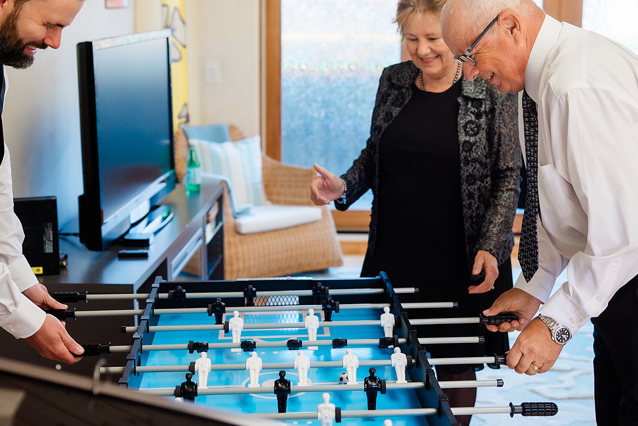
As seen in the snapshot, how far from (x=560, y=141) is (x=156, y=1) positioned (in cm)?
353

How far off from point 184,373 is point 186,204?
2073 mm

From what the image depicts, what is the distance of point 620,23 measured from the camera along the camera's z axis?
17.2ft

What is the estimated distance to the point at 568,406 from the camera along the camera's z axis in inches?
125

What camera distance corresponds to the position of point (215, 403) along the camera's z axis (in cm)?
150

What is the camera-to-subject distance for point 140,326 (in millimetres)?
1750

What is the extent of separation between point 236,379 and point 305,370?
0.16m

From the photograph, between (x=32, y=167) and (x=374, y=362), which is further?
(x=32, y=167)

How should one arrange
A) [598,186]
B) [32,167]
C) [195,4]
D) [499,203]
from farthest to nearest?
[195,4]
[32,167]
[499,203]
[598,186]

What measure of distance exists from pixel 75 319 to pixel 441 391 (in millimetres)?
1328

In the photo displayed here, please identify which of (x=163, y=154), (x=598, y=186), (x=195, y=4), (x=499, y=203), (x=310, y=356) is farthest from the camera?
(x=195, y=4)

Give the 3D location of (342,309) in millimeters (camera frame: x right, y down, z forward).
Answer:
(60, 239, 2037)

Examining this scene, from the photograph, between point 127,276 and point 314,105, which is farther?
point 314,105

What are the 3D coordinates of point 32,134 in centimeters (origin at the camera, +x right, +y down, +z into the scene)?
(-103, -28, 289)

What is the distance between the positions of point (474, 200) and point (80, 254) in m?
1.34

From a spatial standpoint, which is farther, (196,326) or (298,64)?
(298,64)

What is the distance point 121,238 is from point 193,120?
242 cm

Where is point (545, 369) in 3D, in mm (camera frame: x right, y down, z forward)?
(444, 305, 1607)

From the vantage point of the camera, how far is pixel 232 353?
1.75m

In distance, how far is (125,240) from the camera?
2.87 m

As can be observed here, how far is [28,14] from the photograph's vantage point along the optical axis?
5.44 ft

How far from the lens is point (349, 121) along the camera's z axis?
5.45 meters

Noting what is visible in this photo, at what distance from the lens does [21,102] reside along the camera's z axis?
9.08ft
